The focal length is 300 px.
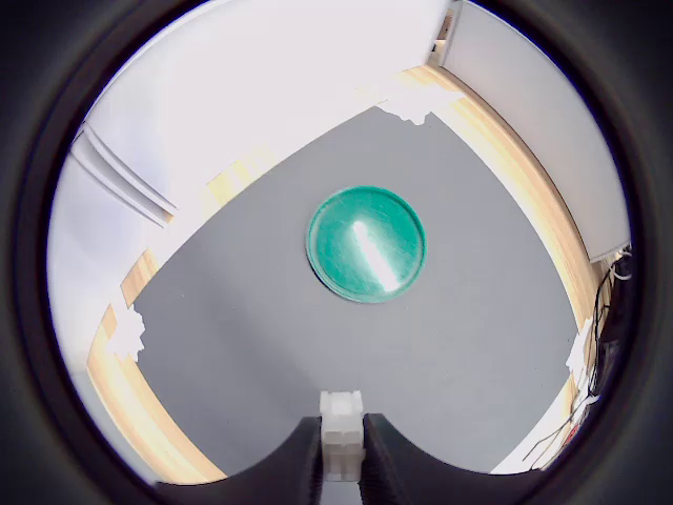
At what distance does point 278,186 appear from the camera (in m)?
0.229

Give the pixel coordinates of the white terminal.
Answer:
(343, 431)

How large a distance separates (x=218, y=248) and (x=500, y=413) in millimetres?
291

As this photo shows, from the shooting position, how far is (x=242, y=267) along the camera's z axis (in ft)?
0.706

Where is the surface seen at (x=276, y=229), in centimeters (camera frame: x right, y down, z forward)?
(-4.8, -2.3, 22.1)

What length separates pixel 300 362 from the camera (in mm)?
202

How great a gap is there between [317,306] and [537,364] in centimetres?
22.5

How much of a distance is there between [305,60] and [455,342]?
0.250 meters

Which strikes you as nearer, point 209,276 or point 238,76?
point 238,76

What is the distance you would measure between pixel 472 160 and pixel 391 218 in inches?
4.35

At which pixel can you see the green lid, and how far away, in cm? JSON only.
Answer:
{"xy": [367, 244], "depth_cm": 21.7}

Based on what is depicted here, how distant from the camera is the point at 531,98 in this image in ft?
0.584

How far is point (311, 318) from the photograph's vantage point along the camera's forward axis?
8.21 inches

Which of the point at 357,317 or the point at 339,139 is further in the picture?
the point at 339,139

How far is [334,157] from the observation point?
235 millimetres

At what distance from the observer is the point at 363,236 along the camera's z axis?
219mm

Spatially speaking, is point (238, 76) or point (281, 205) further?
point (281, 205)

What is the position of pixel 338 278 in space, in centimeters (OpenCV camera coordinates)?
(-0.1, 1.2, 21.2)

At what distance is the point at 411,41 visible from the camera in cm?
20.8
